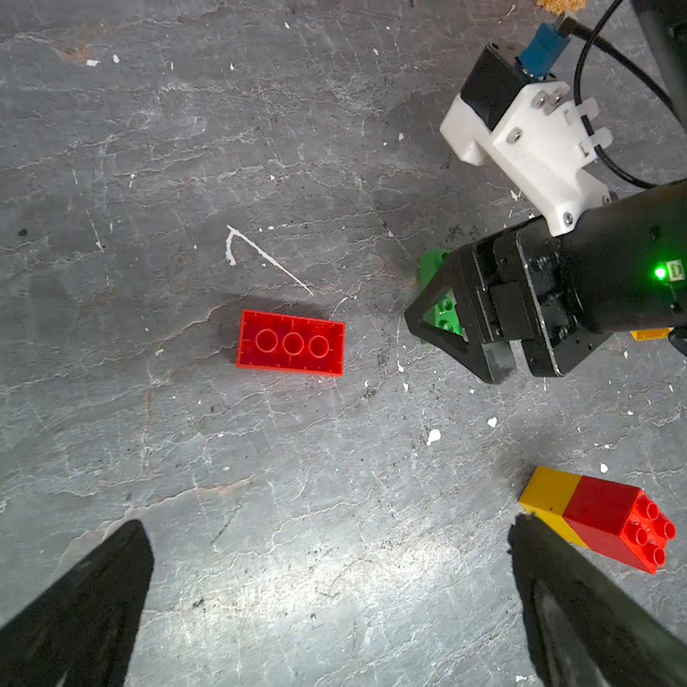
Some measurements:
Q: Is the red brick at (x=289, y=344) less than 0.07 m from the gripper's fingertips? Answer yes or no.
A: no
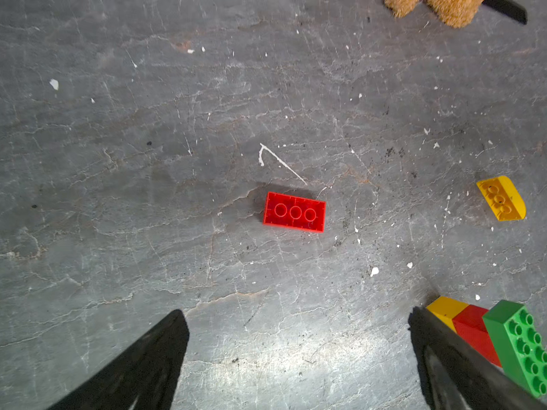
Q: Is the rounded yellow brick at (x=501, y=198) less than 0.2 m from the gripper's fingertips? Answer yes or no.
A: no
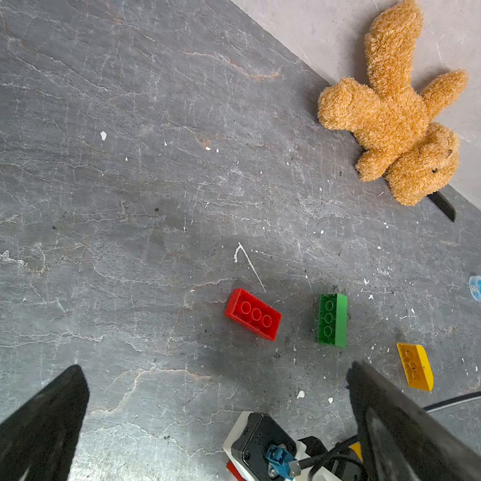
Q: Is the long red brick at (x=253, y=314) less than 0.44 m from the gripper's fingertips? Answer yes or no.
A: yes
